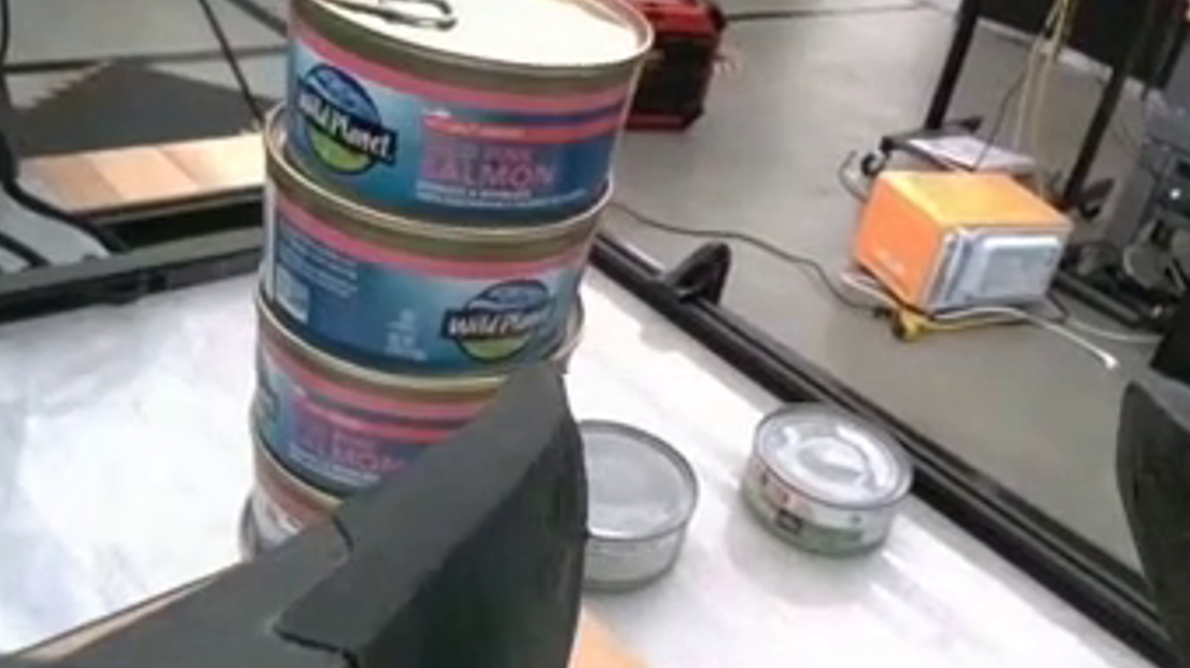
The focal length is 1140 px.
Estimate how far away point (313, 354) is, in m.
0.278
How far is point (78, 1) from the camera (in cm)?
315.1
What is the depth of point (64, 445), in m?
0.506
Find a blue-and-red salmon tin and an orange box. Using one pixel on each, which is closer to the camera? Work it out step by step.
Blue-and-red salmon tin: at (463, 50), depth ≈ 25.1 cm
Orange box: at (964, 239), depth ≈ 272.3 cm
Compare the depths: 25.1 < 272.3
Closer to the camera: blue-and-red salmon tin
